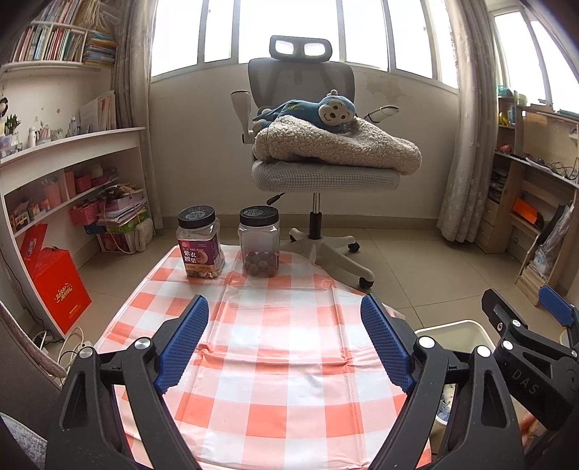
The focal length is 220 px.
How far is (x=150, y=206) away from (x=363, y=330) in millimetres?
1420

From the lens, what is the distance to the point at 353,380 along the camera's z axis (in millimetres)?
295

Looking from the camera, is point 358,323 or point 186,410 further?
point 358,323

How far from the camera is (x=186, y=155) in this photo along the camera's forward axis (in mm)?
1243

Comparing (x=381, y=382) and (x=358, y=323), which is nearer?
(x=381, y=382)

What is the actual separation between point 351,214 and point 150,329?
51.98 inches

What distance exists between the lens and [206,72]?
3.330 ft

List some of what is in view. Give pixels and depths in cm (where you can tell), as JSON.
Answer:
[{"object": "office chair", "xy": [315, 174], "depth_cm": 56.6}, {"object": "red gift bag", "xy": [58, 286]}, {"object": "orange-and-white checked cloth", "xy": [275, 362], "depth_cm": 33.7}]

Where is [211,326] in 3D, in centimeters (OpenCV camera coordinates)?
(-14.6, 17.3, 40.2)

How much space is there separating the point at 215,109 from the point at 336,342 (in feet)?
4.357

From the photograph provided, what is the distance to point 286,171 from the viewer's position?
22.30 inches

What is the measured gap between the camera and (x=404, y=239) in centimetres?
128.8

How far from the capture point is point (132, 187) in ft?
3.761

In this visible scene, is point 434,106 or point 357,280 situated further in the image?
point 434,106

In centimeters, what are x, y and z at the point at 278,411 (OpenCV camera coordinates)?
(-0.9, 25.1, 25.3)

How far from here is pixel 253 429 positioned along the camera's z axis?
22.4 centimetres

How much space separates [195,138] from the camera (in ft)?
3.932

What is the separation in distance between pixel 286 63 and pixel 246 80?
0.323 meters
